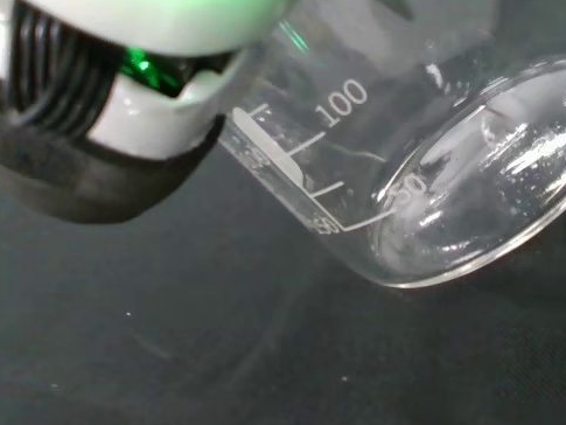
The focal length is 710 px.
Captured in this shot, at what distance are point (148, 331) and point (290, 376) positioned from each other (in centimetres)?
6.8

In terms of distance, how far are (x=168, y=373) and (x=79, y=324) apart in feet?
0.212

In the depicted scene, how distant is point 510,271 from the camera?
15.8 centimetres

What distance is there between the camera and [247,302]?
0.205m

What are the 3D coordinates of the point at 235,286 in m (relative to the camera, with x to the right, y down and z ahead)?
(-0.015, 0.023, 0.215)

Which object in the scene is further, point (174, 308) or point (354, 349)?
point (174, 308)

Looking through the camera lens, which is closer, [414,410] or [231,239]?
[414,410]

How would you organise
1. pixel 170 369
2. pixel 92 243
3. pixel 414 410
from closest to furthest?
pixel 414 410
pixel 170 369
pixel 92 243

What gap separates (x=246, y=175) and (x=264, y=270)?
0.056m

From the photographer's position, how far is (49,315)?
27.3 centimetres

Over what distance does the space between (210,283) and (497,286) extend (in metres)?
0.097

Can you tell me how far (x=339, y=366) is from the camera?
6.60 inches

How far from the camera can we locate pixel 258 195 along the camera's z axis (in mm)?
244

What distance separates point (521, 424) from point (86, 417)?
0.435ft

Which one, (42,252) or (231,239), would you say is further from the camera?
(42,252)

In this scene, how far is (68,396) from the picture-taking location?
8.92 inches

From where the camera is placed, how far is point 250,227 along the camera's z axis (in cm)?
23.3

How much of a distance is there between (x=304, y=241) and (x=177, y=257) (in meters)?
0.057

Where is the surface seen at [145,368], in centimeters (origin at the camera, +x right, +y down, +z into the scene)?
(-4.1, 4.7, 21.3)

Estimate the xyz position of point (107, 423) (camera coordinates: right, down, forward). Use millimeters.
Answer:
(-51, 61, 205)

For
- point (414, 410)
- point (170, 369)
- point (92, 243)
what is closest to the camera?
point (414, 410)

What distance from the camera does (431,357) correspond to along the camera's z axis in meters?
0.154

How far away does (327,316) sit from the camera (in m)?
0.182
